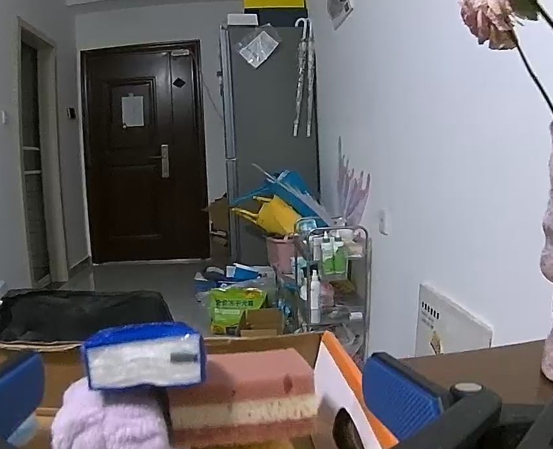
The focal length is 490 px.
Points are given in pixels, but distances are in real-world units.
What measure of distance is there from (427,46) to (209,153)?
349.1 cm

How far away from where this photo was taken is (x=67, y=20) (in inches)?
158.24

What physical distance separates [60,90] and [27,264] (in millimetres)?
1601

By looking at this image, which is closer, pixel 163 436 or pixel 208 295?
pixel 163 436

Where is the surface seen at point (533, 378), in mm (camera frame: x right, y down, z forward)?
(250, 141, 405)

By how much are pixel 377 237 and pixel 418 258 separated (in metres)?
0.42

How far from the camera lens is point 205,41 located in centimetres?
437.7

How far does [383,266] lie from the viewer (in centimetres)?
174.2

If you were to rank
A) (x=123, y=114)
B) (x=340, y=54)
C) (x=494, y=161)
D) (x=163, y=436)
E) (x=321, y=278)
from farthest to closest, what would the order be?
(x=123, y=114) → (x=340, y=54) → (x=321, y=278) → (x=494, y=161) → (x=163, y=436)

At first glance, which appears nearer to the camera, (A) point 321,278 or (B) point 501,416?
(B) point 501,416

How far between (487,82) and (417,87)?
41.1 centimetres

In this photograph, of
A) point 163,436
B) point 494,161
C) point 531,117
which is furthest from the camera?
point 494,161

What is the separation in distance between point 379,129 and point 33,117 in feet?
9.54

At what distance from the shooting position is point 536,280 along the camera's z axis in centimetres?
81.6

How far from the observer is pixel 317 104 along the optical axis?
109.69 inches

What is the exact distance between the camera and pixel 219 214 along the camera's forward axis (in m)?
4.37

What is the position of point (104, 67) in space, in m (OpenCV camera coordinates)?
(-1.600, -1.516, 4.307)

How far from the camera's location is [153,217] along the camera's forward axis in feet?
15.02

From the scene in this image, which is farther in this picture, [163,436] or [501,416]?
[163,436]

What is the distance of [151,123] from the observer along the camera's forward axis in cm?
445.4

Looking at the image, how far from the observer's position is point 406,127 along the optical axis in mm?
1463

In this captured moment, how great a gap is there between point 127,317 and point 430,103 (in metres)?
0.96

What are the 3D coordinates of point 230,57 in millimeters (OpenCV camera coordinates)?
(-253, -987, 2769)
